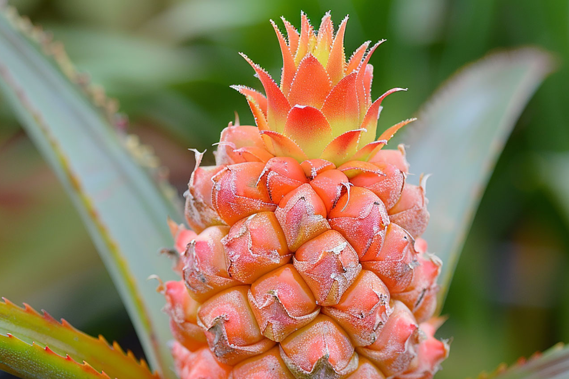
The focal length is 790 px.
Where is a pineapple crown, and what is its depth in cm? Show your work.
Pixel: (319, 97)
Opposite edges: (282, 19), (349, 160)
Size in the image = √((349 − 282)² + (160 − 19)²) = 156 px
Real size ≈ 4.8 cm
Distance = focal length × real size ÷ size in the image = 790 × 4.8 ÷ 156 = 24.3 cm
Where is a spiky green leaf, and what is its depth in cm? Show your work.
Pixel: (468, 142)
Opposite edges: (438, 308), (504, 53)
Size in the image = √((504 − 438)² + (308 − 53)²) = 263 px
Real size ≈ 11.3 cm
Distance = focal length × real size ÷ size in the image = 790 × 11.3 ÷ 263 = 33.9 cm
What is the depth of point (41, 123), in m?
0.291
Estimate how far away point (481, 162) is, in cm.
32.1
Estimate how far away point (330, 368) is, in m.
0.232
